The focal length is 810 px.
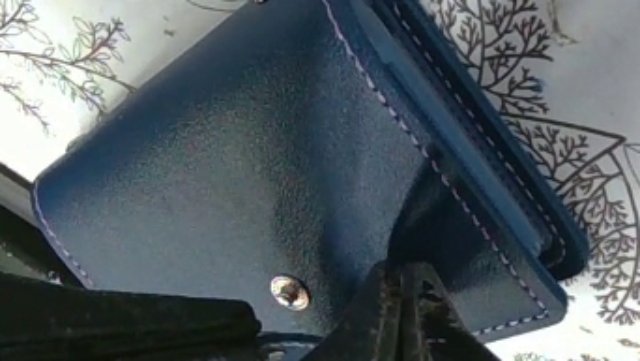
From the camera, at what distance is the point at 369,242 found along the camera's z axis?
14.6 centimetres

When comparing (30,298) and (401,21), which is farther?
(401,21)

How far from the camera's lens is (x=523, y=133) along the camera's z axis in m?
0.137

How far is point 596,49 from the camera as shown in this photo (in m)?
0.122

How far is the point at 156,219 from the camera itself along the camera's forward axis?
6.65 inches

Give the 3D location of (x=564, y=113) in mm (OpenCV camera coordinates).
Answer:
(41, -11, 131)

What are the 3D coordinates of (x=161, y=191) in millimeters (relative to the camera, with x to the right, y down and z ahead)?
(-31, 2, 165)

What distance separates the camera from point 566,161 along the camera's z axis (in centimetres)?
13.6

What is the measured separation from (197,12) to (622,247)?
0.303 ft

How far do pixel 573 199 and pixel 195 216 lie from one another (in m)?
0.073

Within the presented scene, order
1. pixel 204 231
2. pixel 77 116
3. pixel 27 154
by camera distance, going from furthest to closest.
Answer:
pixel 27 154 → pixel 77 116 → pixel 204 231

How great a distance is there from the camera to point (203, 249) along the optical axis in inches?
6.55

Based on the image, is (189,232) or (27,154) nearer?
(189,232)

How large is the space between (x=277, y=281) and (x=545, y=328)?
0.052m

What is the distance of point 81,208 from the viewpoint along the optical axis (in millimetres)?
177

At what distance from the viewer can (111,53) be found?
7.16 inches

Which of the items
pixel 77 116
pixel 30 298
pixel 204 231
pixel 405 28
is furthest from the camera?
pixel 77 116

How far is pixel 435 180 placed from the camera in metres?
0.132

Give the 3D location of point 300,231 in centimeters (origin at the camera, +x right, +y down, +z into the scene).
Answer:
(-0.3, 0.9, 15.2)

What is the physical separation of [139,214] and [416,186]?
64 millimetres

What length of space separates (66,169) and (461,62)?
0.291 feet

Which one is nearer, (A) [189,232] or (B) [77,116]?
(A) [189,232]
